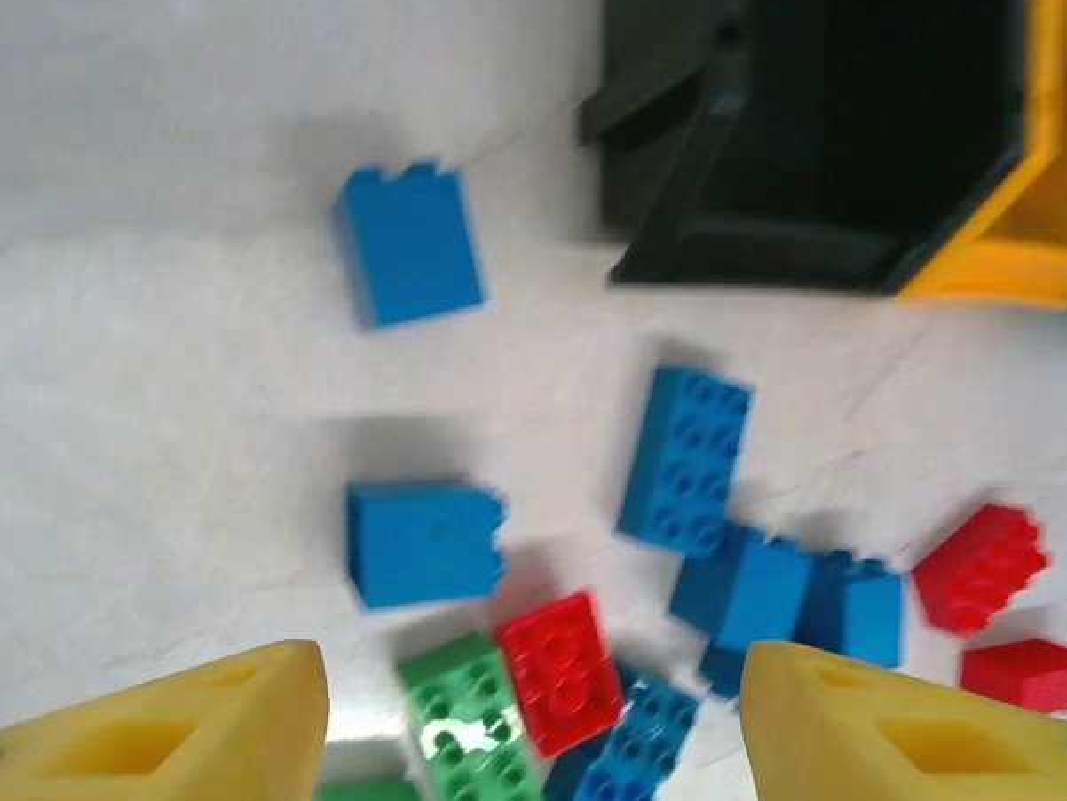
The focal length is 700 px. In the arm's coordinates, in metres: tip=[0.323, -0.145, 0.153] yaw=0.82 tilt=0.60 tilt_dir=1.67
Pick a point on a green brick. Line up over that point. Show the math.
Green brick: at (466, 714)
Spot straight below the gripper: (371, 540)
Offset right in the image: about 0.031 m
Offset up in the image: about -0.058 m
Image right, in the arm's axes = (cos(yaw), sin(yaw)) = (cos(0.82), sin(0.82)) = (0.682, 0.731)
Image up, in the arm's axes = (-sin(yaw), cos(yaw)) = (-0.731, 0.682)
Move = offset right * image right + offset up * image up = 0.031 * (0.682, 0.731) + (-0.058) * (-0.731, 0.682) = (0.064, -0.017) m
Goal = tip + move = (0.323, -0.145) + (0.064, -0.017) = (0.387, -0.162) m
Length of the move = sqrt(0.064^2 + (-0.017)^2) = 0.066 m
Lined up before moving (within 0.02 m)? 0.066 >= 0.02, so no
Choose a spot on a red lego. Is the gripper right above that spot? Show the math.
Red lego: at (565, 679)
Spot straight below the gripper: (371, 540)
Offset right in the image: about 0.064 m
Offset up in the image: about -0.052 m
Image right, in the arm's axes = (cos(yaw), sin(yaw)) = (cos(0.82), sin(0.82)) = (0.682, 0.731)
Image up, in the arm's axes = (-sin(yaw), cos(yaw)) = (-0.731, 0.682)
Move = offset right * image right + offset up * image up = 0.064 * (0.682, 0.731) + (-0.052) * (-0.731, 0.682) = (0.082, 0.011) m
Goal = tip + move = (0.323, -0.145) + (0.082, 0.011) = (0.405, -0.134) m
Length of the move = sqrt(0.082^2 + 0.011^2) = 0.083 m
Lined up (within 0.02 m)? 0.083 >= 0.02, so no
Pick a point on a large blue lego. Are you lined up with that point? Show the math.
Large blue lego: at (687, 450)
Spot straight below the gripper: (371, 540)
Offset right in the image: about 0.110 m
Offset up in the image: about 0.022 m
Image right, in the arm's axes = (cos(yaw), sin(yaw)) = (cos(0.82), sin(0.82)) = (0.682, 0.731)
Image up, in the arm's axes = (-sin(yaw), cos(yaw)) = (-0.731, 0.682)
Move = offset right * image right + offset up * image up = 0.110 * (0.682, 0.731) + 0.022 * (-0.731, 0.682) = (0.059, 0.095) m
Goal = tip + move = (0.323, -0.145) + (0.059, 0.095) = (0.382, -0.050) m
Length of the move = sqrt(0.059^2 + 0.095^2) = 0.112 m
Lined up (within 0.02 m)? 0.112 >= 0.02, so no
